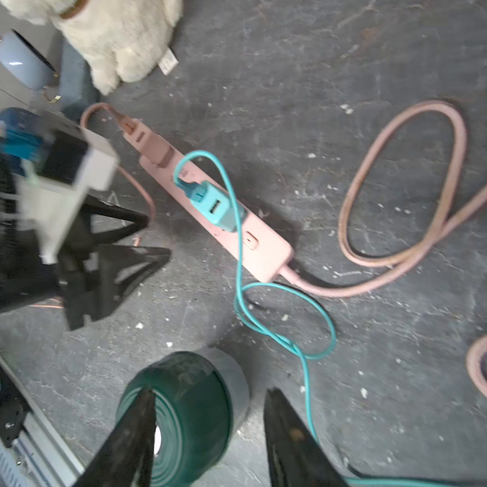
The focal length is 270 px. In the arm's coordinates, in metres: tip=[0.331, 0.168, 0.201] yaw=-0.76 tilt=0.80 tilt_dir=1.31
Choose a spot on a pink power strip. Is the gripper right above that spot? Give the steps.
Pink power strip: pixel (266, 249)
Where the gripper would land: (214, 399)
Offset right in the image ≈ -0.026 m, after correcting for the viewing angle (in raw pixels, the point is right of the landing spot)
Offset up in the image ≈ 0.082 m
Image right, in the arm's axes = (cos(yaw), sin(yaw)) = (cos(-0.76), sin(-0.76)) = (0.725, -0.689)
Image up, in the arm's axes = (-sin(yaw), cos(yaw)) = (0.689, 0.725)
Move = offset right * image right + offset up * image up = -0.026 * (0.725, -0.689) + 0.082 * (0.689, 0.725) = (0.038, 0.077) m
Goal = tip + move = (0.331, 0.168) + (0.038, 0.077) = (0.369, 0.245) m
Length of the move = sqrt(0.038^2 + 0.077^2) = 0.086 m
Lined up (within 0.02 m)? 0.086 >= 0.02, so no
